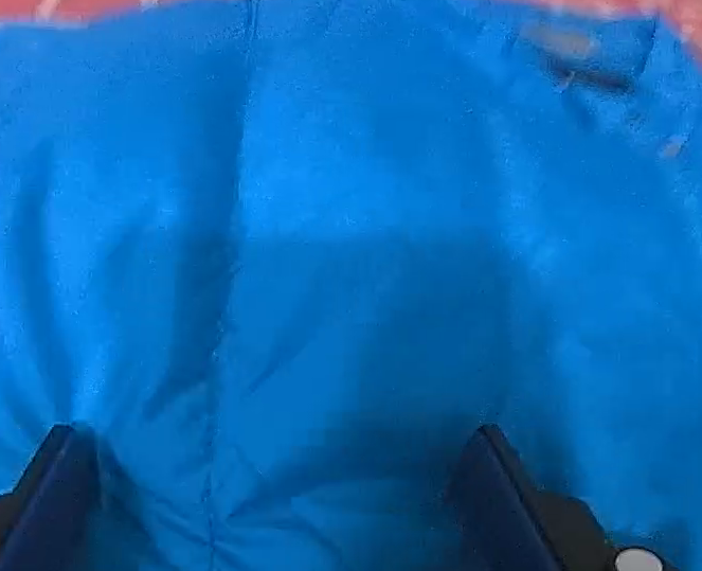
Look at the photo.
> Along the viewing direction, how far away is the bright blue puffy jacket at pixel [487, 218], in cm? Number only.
15.4
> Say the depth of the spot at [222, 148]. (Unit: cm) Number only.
14.3
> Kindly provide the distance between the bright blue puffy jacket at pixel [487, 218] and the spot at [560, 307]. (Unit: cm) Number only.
2.8
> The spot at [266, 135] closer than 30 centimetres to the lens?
Yes
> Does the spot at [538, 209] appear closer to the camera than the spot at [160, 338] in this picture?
No
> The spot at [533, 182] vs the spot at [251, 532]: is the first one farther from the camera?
Yes
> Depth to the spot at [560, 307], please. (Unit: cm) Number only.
14.7
